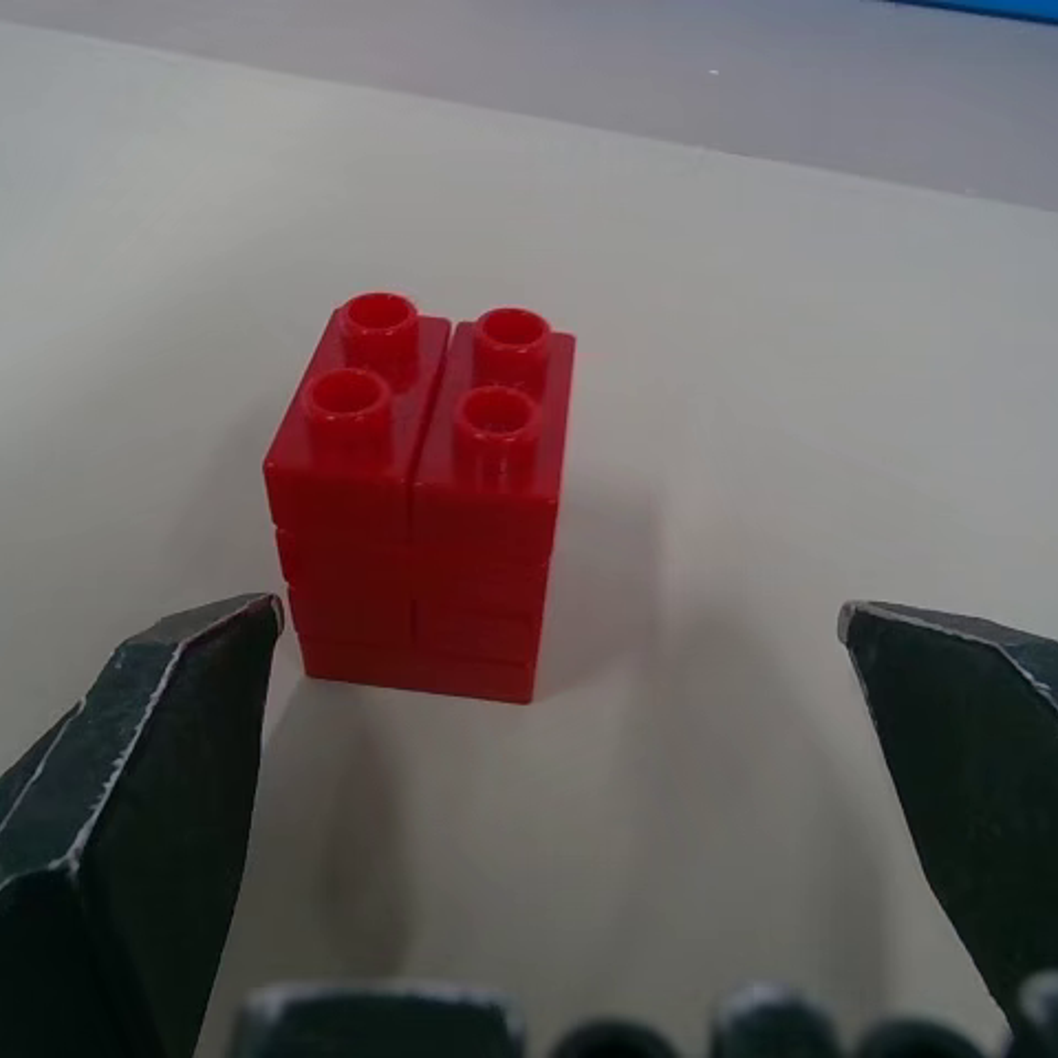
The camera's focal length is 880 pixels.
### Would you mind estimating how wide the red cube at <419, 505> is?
0.031 metres.

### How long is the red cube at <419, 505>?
0.048 metres.

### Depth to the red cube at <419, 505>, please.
0.093 metres.

